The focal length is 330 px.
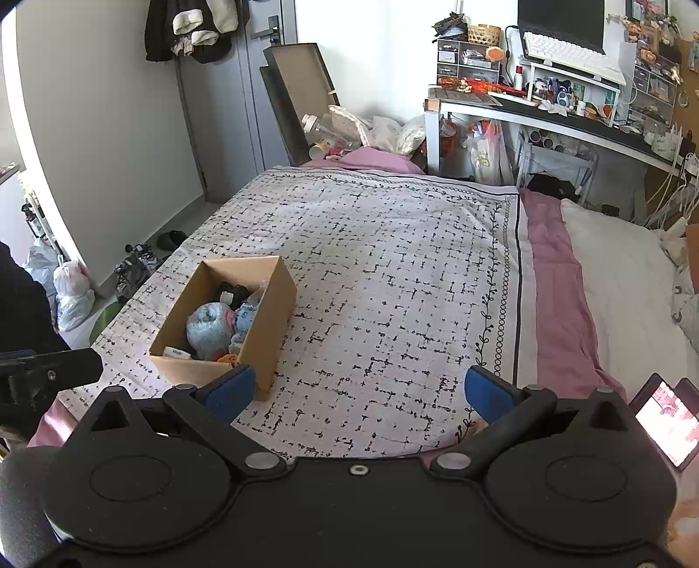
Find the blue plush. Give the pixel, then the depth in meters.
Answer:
[209,330], 0.428 meters

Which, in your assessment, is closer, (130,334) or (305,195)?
(130,334)

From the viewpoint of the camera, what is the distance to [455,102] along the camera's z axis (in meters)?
0.742

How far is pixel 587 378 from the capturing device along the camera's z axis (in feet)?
1.183

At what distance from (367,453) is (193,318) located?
31.5cm

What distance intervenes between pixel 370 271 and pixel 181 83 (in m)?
1.696

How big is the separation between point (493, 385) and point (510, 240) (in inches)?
24.88

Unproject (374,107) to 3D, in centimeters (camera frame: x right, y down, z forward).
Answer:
(6.5, -76.5, 123.2)

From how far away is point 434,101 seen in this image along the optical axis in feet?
2.469

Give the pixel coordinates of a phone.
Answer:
(666,422)

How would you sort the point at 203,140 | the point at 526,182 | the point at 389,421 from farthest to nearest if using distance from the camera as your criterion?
1. the point at 203,140
2. the point at 526,182
3. the point at 389,421

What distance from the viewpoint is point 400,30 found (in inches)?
37.71

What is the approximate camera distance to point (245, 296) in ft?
1.736

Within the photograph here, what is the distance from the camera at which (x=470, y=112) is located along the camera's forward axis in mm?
744

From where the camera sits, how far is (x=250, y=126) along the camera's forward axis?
4.793 feet

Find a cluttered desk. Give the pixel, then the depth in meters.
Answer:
[546, 114], 0.736 meters

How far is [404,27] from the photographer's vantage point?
94.3cm

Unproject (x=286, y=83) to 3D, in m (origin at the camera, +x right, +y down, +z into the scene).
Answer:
(-0.251, -0.714, 0.954)

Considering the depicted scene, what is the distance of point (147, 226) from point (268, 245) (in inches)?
49.89

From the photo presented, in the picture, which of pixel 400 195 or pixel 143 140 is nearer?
pixel 400 195
